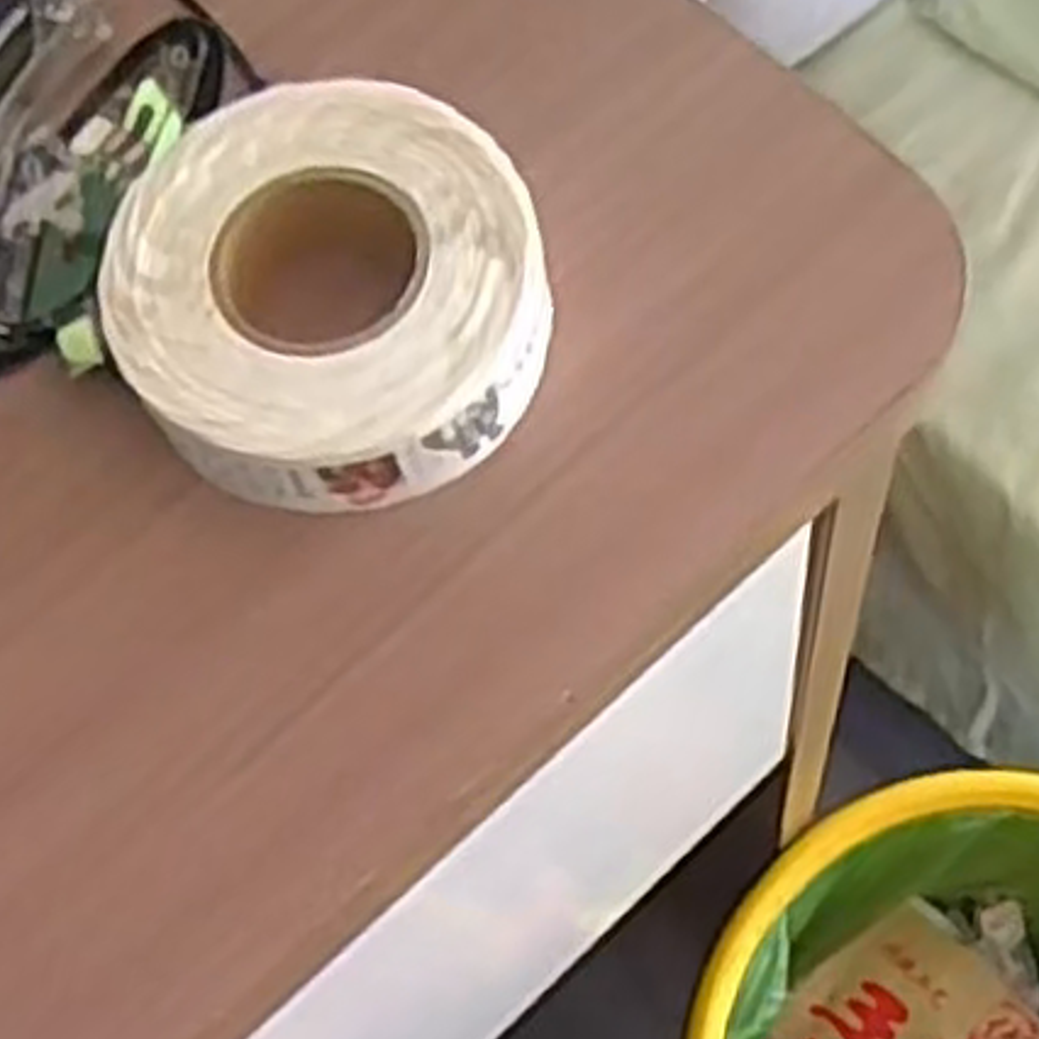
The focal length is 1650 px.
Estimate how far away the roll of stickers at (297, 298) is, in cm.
27.3
